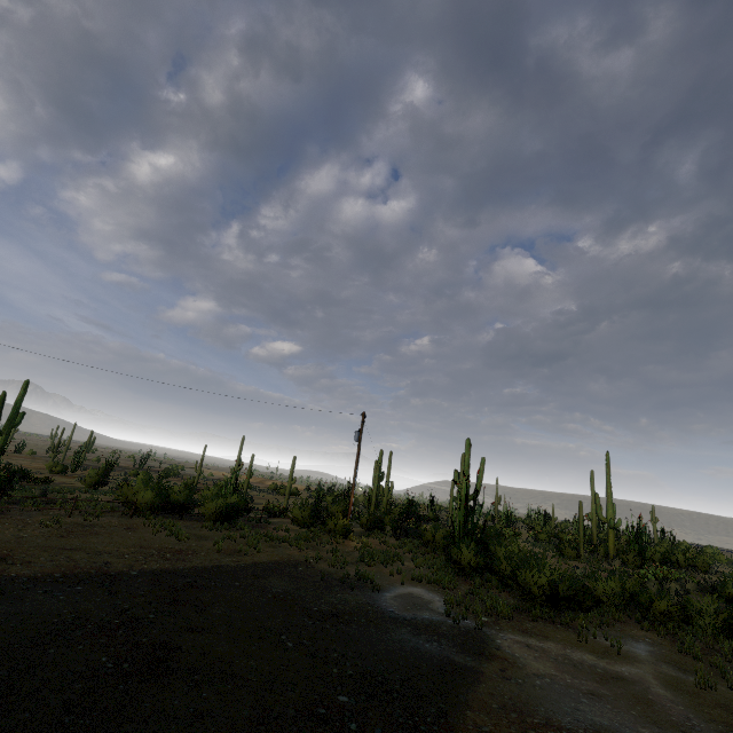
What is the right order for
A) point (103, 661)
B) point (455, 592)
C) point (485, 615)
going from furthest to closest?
point (455, 592) → point (485, 615) → point (103, 661)

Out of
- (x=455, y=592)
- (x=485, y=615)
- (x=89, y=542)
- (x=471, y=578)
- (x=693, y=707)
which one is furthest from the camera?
(x=471, y=578)

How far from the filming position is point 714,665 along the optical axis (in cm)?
1080

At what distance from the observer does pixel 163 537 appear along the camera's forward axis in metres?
15.6

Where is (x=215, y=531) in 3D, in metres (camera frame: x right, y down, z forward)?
(-7.65, 8.40, 18.61)

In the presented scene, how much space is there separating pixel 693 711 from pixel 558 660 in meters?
2.64

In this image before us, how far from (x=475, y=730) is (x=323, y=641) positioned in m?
3.54

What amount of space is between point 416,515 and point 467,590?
36581mm

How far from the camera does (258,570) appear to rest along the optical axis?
1319 centimetres

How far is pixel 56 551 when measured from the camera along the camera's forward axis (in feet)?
36.9

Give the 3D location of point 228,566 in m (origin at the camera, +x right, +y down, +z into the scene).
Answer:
(-4.91, 7.11, 13.04)

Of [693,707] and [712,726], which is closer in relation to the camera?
[712,726]

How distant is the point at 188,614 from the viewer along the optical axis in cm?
835

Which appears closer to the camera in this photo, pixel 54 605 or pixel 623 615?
pixel 54 605

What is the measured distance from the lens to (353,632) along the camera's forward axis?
8.98 meters

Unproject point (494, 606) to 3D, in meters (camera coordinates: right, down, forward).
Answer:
(4.65, 8.75, 13.36)

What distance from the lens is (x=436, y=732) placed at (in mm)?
5695

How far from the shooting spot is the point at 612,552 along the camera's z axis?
107 feet

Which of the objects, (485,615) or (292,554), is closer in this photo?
(485,615)

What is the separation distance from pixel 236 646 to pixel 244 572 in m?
5.88

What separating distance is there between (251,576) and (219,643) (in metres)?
5.28

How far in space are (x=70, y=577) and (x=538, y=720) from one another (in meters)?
10.9

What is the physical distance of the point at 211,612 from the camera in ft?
28.5
